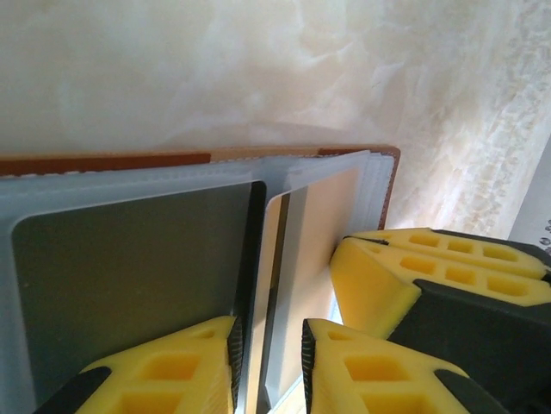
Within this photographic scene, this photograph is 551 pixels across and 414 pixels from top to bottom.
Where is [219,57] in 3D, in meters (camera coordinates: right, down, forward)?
(-0.011, -0.034, 0.075)

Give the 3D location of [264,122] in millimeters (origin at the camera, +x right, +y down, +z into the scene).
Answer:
(-1, -23, 91)

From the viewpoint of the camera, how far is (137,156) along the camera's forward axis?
6.7 cm

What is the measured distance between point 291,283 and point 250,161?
0.142 ft

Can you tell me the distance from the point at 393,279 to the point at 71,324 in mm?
79

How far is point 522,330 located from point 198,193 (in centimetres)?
8.2

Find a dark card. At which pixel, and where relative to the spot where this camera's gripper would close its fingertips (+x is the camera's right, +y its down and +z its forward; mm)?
(129, 276), offset (-28, -21, -28)

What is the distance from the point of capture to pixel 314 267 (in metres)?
0.118

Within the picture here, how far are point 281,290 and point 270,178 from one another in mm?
39

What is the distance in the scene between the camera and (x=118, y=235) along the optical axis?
2.42 inches

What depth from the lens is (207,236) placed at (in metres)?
0.077

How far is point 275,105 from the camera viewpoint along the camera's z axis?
0.301 ft

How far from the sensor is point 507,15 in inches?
7.49

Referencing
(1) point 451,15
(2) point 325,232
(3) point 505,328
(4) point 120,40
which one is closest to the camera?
(4) point 120,40

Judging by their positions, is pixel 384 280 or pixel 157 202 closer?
pixel 157 202

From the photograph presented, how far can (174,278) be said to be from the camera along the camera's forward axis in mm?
74

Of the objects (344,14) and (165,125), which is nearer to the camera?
(165,125)

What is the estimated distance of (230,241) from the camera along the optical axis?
0.269 feet
